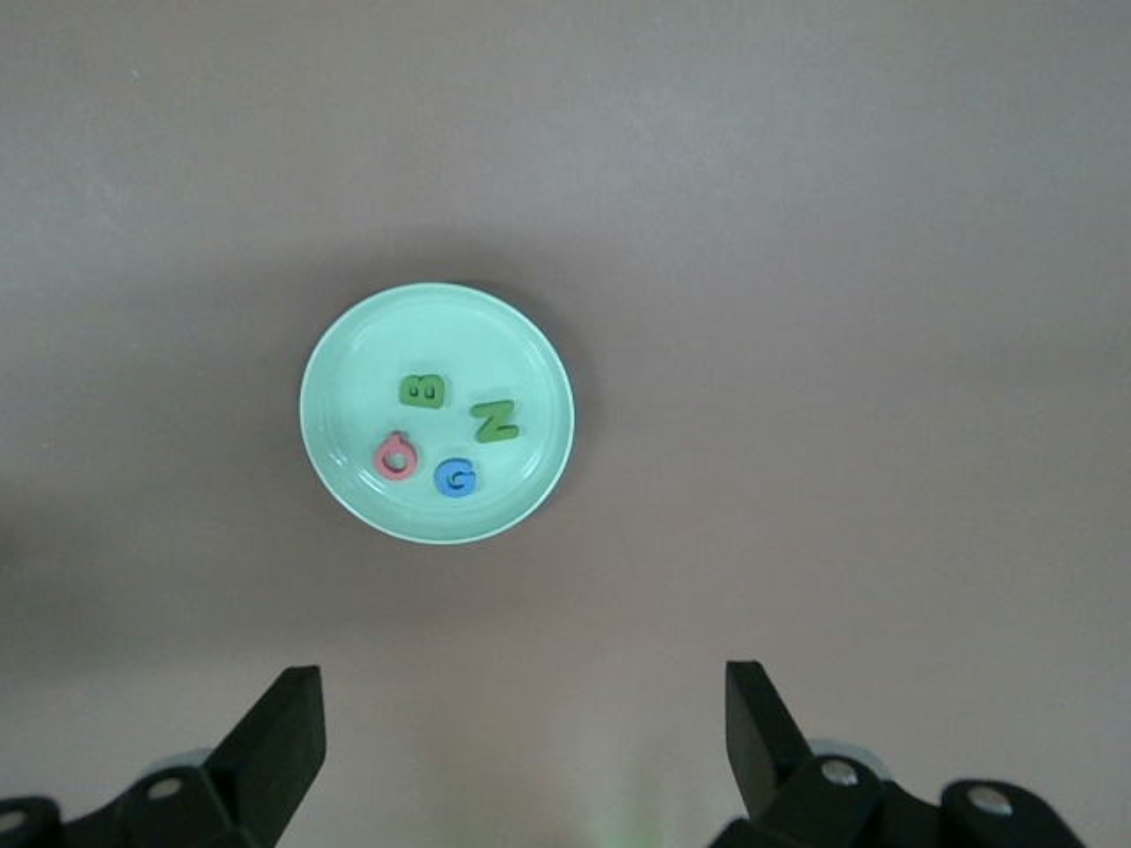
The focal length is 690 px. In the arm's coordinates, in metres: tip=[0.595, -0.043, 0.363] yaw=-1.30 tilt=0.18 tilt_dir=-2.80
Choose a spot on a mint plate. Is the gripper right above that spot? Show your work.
Mint plate: at (354, 380)
Where the gripper would land: (543, 368)
Error right in the image ≈ -0.141 m
Error up in the image ≈ -0.008 m
Image right, in the arm's axes = (cos(yaw), sin(yaw)) = (cos(-1.30), sin(-1.30)) = (0.267, -0.964)
Image up, in the arm's axes = (-sin(yaw), cos(yaw)) = (0.964, 0.267)
Move = error right * image right + error up * image up = -0.141 * (0.267, -0.964) + (-0.008) * (0.964, 0.267) = (-0.045, 0.134) m
Goal = tip + move = (0.595, -0.043) + (-0.045, 0.134) = (0.550, 0.091) m
Distance to move = sqrt((-0.045)^2 + 0.134^2) = 0.141 m
Lined up (within 0.02 m)? 0.141 >= 0.02, so no
